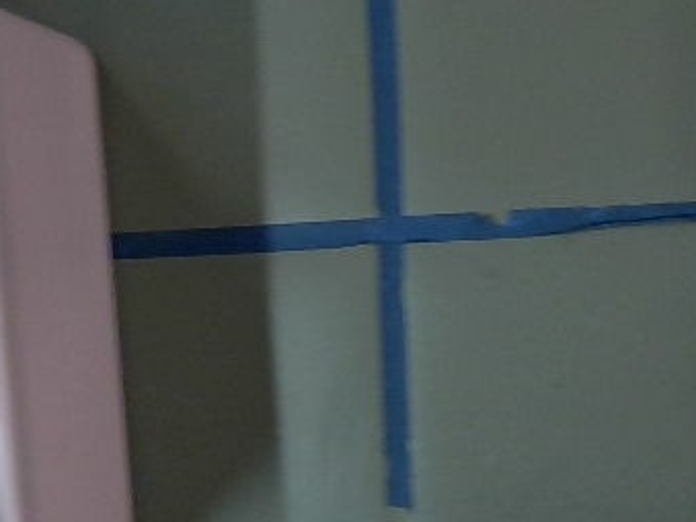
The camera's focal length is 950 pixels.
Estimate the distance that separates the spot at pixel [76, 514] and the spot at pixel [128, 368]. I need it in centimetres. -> 6.4 centimeters
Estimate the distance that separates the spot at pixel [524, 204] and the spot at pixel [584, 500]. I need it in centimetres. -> 10.6 centimeters
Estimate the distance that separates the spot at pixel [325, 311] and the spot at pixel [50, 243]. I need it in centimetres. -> 9.8 centimeters
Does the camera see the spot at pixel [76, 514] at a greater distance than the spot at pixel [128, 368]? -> No
